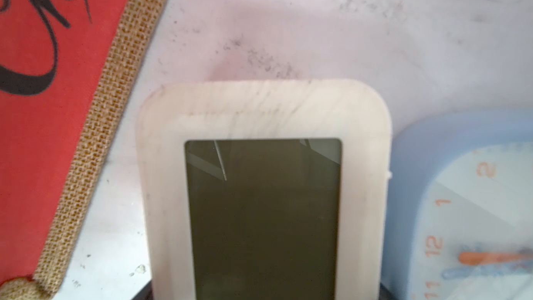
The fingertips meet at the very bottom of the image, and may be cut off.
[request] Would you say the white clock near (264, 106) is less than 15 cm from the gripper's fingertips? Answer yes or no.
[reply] Yes.
